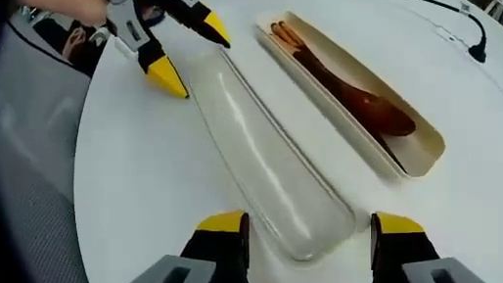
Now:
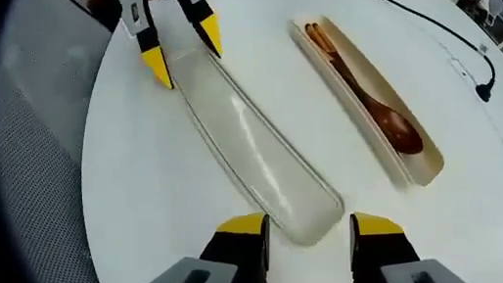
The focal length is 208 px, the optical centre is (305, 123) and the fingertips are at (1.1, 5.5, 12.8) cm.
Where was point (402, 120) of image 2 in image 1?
[383, 103]
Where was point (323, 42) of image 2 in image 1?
[289, 38]
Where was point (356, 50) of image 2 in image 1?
[326, 38]
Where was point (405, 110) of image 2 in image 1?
[387, 90]
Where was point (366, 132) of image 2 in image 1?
[341, 125]
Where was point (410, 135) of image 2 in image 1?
[395, 118]
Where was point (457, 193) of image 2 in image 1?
[464, 175]
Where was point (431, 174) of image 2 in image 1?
[429, 161]
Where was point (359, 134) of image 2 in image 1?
[335, 128]
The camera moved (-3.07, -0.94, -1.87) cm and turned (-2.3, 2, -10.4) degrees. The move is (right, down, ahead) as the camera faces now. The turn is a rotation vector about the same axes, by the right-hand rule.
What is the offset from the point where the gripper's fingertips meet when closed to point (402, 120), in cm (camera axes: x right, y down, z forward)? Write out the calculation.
Same point in image 1: (383, 103)
Lens distortion: too large to triangulate
Depth ≈ 18.3 cm
Right of the camera ≈ 9.3 cm
Down from the camera ≈ -0.2 cm
Offset = (right, down, depth) − fingertips = (9.3, -0.2, 18.3) − (1.1, 5.5, 12.8) = (8.2, -5.7, 5.5) cm
Between the fingers? no
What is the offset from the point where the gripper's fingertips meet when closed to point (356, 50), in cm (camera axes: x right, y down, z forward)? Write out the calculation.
Same point in image 1: (326, 38)
Lens distortion: too large to triangulate
Depth ≈ 22.4 cm
Right of the camera ≈ 5.9 cm
Down from the camera ≈ -8.4 cm
Offset = (right, down, depth) − fingertips = (5.9, -8.4, 22.4) − (1.1, 5.5, 12.8) = (4.8, -13.9, 9.6) cm
Between the fingers? no
